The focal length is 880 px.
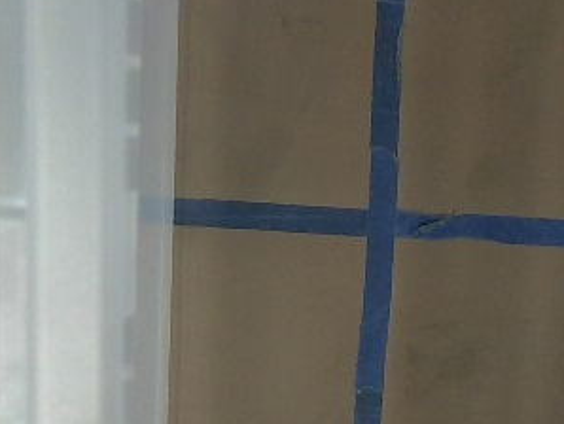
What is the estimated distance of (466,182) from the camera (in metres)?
0.30

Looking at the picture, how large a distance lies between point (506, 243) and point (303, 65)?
0.09 metres

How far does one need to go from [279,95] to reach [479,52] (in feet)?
0.23

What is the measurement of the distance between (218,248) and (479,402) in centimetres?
10.9

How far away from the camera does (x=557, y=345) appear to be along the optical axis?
11.98 inches

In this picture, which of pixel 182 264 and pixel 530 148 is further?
pixel 182 264

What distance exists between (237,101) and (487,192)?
9.2 cm

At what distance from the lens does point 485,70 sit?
0.30 metres

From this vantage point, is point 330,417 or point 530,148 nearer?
point 530,148

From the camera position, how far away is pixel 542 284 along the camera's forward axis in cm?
30.2

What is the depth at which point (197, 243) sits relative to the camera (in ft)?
1.04

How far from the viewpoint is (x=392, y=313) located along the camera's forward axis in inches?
12.23

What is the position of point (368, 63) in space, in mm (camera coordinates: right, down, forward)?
(29, -51, 301)

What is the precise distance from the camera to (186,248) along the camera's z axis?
31.7cm

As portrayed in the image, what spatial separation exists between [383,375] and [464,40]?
0.399ft

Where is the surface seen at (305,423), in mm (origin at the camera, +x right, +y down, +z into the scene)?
(9, 77, 320)

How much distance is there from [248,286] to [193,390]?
4.4cm

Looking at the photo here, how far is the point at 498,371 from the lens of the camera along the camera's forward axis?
0.31m

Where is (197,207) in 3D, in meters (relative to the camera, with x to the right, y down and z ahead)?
(-0.029, -0.002, 0.315)

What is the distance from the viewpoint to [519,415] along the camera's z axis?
309 millimetres
